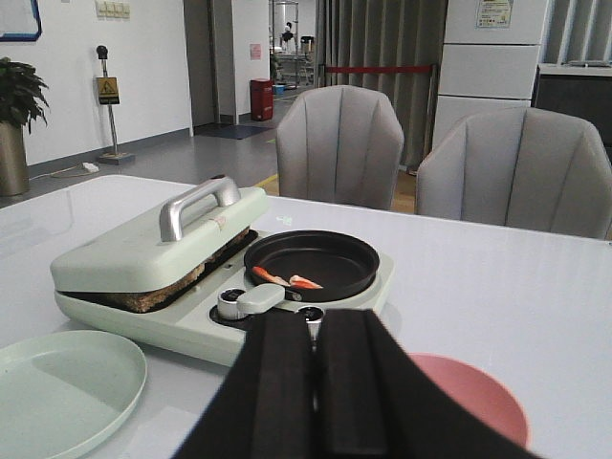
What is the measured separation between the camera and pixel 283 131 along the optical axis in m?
1.786

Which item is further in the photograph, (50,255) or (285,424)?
(50,255)

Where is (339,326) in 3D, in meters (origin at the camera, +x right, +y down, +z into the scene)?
(0.008, 0.024, 0.106)

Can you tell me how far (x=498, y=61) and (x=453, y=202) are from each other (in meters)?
2.022

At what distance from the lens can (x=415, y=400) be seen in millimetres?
76

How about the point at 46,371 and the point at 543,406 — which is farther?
the point at 46,371

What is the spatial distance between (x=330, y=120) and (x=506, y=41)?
5.449ft

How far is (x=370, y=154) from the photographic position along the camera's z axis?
1802 mm

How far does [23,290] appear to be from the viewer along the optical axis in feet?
2.127

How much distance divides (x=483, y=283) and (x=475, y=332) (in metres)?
0.130

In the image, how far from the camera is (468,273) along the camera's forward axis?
0.703 meters

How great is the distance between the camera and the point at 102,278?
48.5 cm

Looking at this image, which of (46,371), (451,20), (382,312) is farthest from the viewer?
(451,20)

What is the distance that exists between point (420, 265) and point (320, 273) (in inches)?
8.56

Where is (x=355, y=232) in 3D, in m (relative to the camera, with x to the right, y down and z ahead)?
(0.093, 0.026, 0.844)

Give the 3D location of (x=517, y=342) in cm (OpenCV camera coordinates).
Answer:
(24.7, 14.3, 54.7)

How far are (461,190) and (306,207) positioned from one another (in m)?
0.557

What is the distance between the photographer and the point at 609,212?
108.8 cm

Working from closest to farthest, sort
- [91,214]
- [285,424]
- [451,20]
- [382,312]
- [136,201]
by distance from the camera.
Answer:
1. [285,424]
2. [382,312]
3. [91,214]
4. [136,201]
5. [451,20]

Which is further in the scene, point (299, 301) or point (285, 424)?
point (299, 301)

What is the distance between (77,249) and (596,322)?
0.630 meters

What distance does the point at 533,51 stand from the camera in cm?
282.5

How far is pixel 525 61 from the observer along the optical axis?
2.860m
